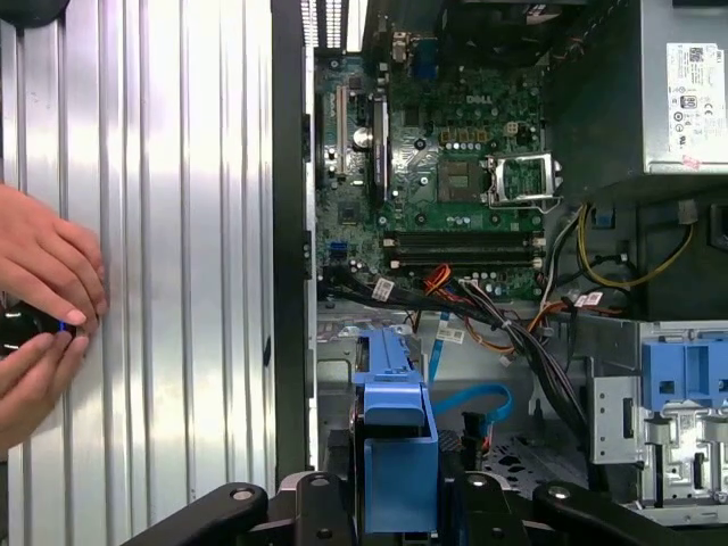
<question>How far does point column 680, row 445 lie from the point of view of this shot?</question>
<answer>approximately 31.4 centimetres</answer>
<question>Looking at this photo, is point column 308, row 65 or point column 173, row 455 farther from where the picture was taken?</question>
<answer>point column 173, row 455</answer>
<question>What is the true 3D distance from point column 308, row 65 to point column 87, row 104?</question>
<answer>approximately 29.2 centimetres</answer>
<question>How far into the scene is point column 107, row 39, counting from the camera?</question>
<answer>approximately 45.0 centimetres</answer>
